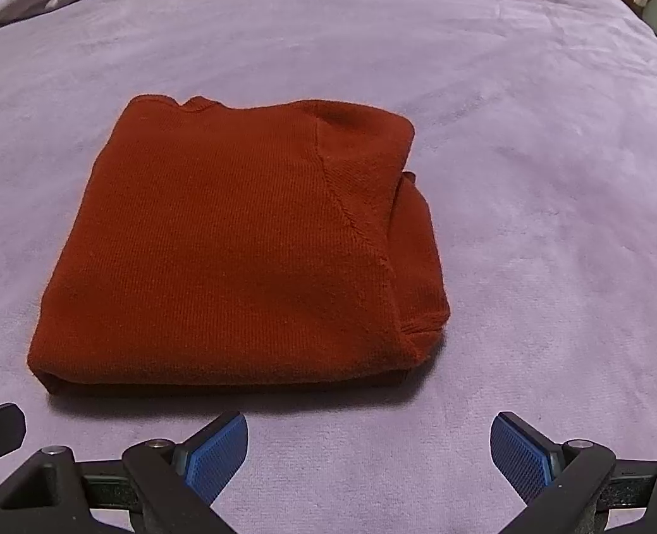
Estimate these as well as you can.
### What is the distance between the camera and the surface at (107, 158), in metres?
The camera is 0.311 metres from the surface at (107, 158).

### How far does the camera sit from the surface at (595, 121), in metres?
Depth: 0.394 metres.

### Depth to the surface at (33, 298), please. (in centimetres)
Around 29.9 centimetres.

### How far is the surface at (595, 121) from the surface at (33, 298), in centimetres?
My estimate is 51.2 centimetres.

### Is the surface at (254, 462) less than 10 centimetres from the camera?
No.

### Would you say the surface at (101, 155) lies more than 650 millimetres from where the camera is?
No.

